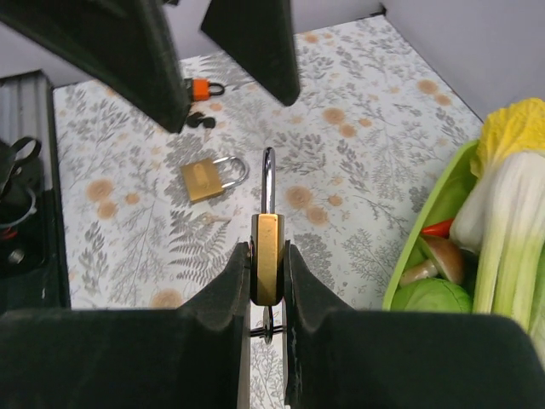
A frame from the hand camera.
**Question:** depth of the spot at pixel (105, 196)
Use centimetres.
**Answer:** 50.3 cm

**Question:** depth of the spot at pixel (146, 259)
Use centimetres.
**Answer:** 45.3 cm

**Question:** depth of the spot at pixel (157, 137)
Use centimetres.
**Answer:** 56.0 cm

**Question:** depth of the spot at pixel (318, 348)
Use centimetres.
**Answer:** 4.8 cm

